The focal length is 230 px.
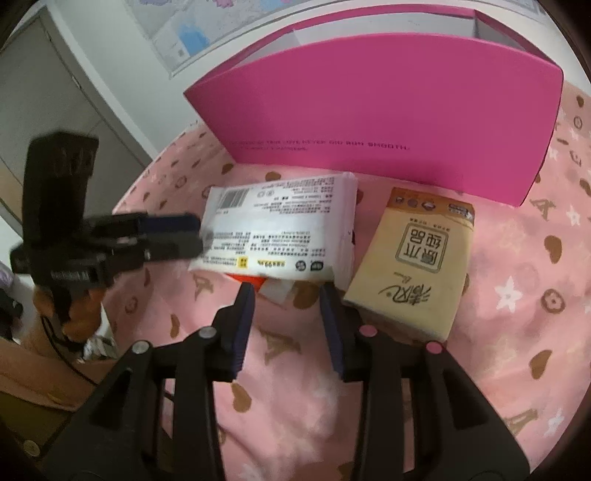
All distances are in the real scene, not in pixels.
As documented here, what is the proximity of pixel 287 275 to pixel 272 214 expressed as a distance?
0.044 m

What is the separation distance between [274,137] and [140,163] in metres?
1.382

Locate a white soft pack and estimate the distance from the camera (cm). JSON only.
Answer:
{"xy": [281, 226], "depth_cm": 14.6}

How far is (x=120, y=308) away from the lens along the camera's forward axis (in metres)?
0.200

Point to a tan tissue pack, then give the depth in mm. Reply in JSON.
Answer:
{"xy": [410, 266], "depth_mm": 95}

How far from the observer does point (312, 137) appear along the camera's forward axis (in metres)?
0.164

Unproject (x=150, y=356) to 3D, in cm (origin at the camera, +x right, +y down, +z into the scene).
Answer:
(-4.8, 4.4, 6.1)

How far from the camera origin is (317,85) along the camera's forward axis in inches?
4.63

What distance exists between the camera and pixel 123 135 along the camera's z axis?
1008 mm

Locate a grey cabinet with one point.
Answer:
(55,93)

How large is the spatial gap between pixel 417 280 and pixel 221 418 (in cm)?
14.0

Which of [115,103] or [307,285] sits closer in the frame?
[307,285]

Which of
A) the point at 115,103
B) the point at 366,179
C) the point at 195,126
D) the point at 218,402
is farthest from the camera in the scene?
the point at 115,103

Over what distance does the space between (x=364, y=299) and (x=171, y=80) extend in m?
0.837

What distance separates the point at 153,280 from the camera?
20.0 centimetres

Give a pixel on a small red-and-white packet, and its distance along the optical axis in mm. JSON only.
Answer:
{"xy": [272, 289], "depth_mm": 145}

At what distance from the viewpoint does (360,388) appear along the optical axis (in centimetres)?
9.0

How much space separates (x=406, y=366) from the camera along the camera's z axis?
0.198 feet

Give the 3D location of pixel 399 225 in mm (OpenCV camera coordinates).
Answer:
(59, -3, 109)

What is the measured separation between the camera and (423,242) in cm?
9.8

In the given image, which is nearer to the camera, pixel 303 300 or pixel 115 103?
pixel 303 300

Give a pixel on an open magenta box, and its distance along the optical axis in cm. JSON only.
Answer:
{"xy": [388, 111], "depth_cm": 11.0}
